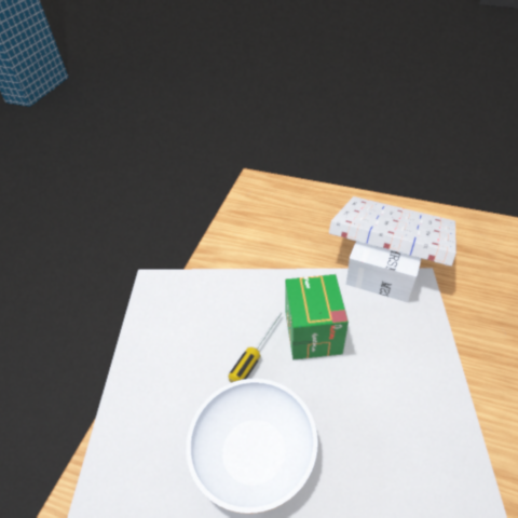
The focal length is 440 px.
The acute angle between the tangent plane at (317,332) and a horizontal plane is 90 degrees.
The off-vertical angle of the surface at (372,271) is 0 degrees.
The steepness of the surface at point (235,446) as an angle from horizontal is 0 degrees.
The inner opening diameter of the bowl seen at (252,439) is 11 cm.
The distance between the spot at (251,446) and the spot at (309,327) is 13 cm.
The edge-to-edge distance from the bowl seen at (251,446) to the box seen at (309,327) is 5 cm.
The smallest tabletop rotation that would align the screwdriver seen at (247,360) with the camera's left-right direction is 59 degrees.
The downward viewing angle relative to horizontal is 48 degrees.
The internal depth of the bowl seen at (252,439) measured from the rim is 3 cm.
